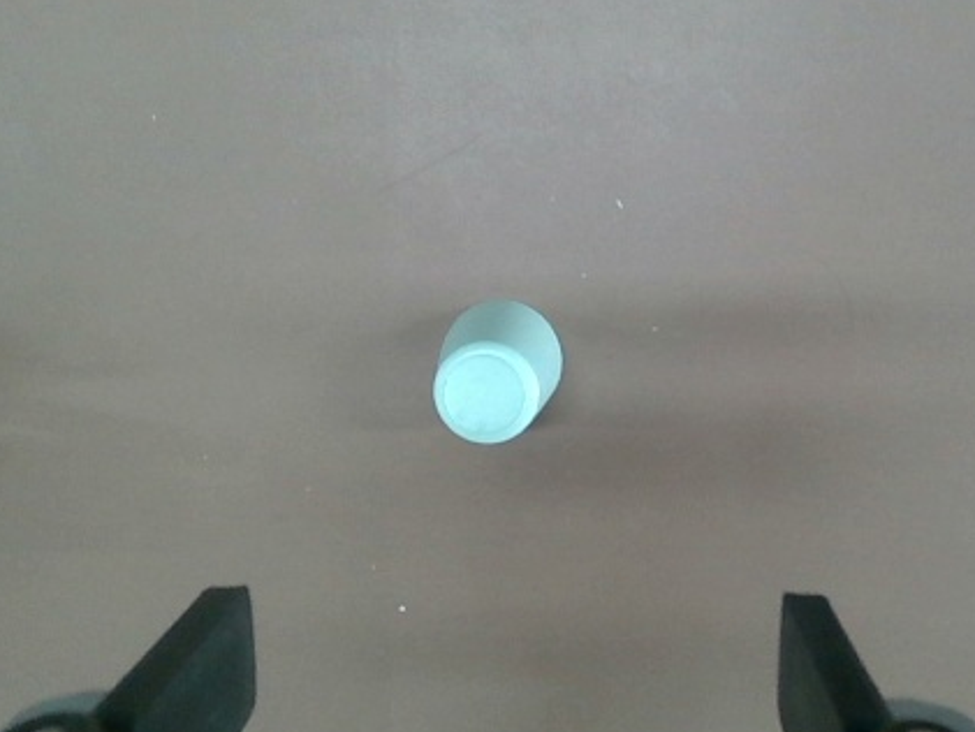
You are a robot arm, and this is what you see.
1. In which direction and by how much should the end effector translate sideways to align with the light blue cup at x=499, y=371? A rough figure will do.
31 mm to the left, more or less.
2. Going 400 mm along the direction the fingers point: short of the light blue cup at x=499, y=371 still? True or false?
false
